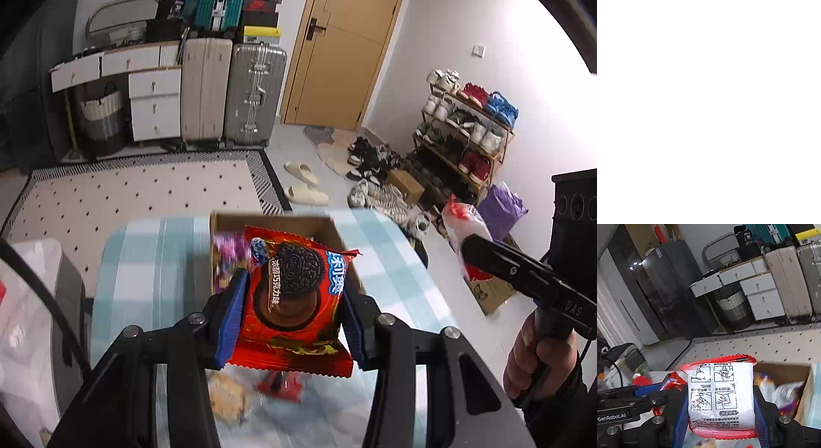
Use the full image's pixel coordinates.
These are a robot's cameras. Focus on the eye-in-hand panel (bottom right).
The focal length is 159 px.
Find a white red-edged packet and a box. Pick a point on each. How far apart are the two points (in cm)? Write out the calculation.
White red-edged packet: at (721, 397), depth ~ 10.0 cm
Box: at (783, 373), depth ~ 40.9 cm
Offset in the image plane ~ 17.8 cm
Depth offset = 40.9 - 10.0 = 30.9 cm
Total distance = sqrt(offset in the image plane**2 + depth offset**2) = sqrt(17.8**2 + 30.9**2) = 35.7 cm
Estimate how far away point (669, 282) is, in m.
2.14
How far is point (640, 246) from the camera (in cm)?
200.7
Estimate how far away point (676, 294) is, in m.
2.23
